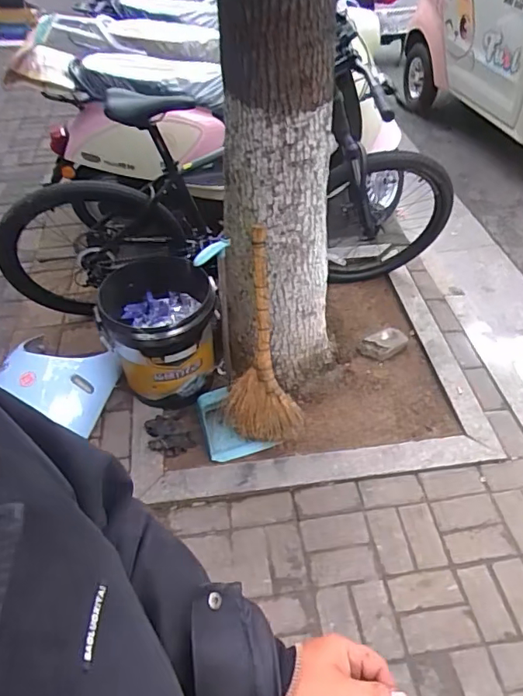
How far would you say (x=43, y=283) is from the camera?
2173 millimetres

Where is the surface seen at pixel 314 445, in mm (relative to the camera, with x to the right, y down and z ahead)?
(177, 325, 1740)

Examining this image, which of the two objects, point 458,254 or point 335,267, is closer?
point 335,267

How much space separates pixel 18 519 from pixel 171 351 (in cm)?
140.3

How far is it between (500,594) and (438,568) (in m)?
0.166

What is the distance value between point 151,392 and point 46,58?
135.3 centimetres

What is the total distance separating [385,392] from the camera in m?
1.938

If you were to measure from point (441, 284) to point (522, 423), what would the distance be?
77.8 centimetres

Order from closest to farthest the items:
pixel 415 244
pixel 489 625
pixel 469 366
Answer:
pixel 489 625, pixel 469 366, pixel 415 244

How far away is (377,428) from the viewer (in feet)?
5.900

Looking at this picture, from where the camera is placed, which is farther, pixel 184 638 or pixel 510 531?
pixel 510 531

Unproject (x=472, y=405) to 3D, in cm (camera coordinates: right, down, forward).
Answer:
(75.9, 20.7, 187.1)

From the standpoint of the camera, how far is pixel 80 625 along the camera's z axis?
26.1 centimetres

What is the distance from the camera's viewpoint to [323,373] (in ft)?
6.394

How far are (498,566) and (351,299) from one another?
121.9 centimetres

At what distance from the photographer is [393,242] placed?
238.9 centimetres

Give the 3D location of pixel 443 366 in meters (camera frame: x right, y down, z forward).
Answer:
(0.696, 0.073, 1.994)

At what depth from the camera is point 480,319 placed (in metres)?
2.256

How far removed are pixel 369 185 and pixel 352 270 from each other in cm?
51.0

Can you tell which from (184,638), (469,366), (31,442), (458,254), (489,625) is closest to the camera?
(31,442)

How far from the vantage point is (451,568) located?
4.788ft

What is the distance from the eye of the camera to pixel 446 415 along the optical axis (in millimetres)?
1857

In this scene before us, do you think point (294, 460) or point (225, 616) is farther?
point (294, 460)
